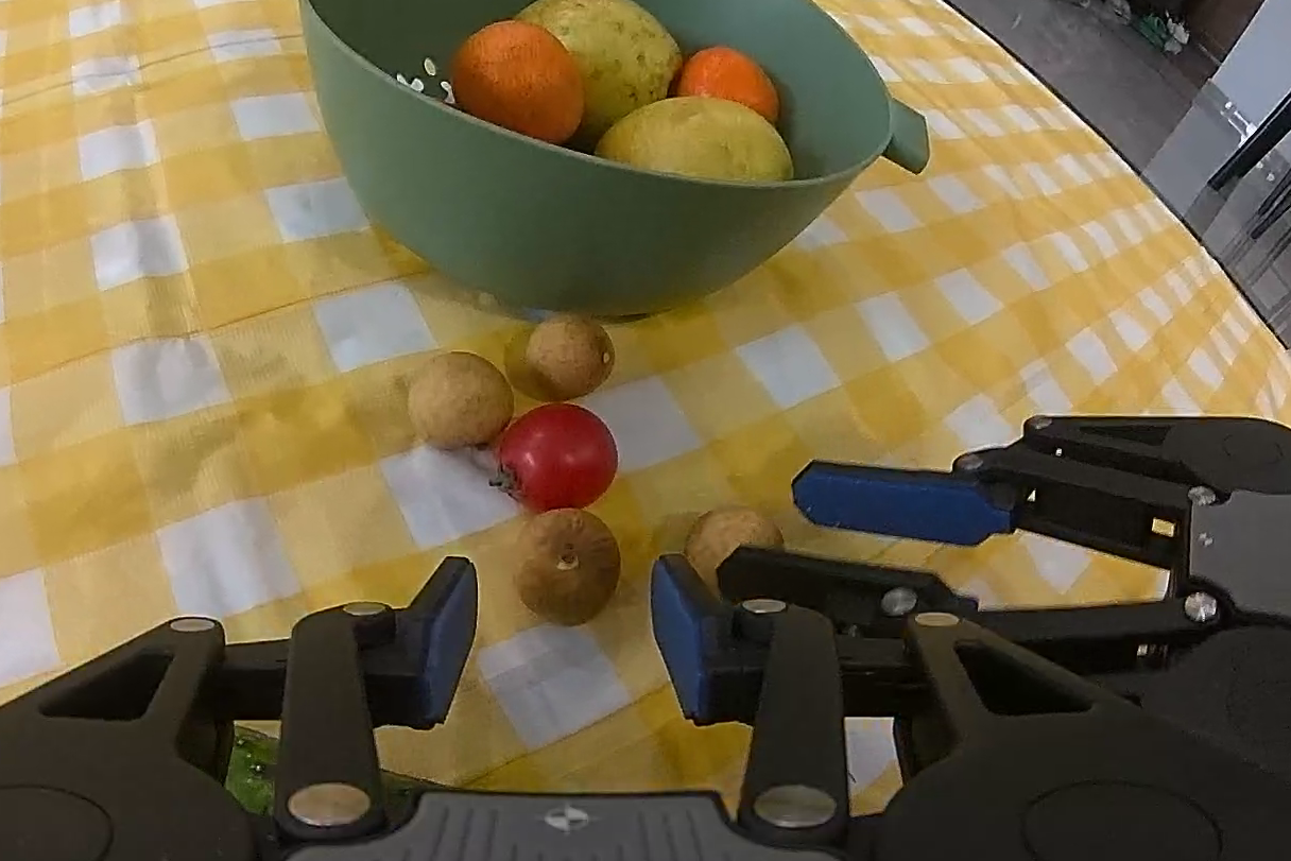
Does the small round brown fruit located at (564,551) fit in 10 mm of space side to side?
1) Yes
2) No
2) No
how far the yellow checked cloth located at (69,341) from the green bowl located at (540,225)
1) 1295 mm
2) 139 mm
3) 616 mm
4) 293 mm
2) 139 mm
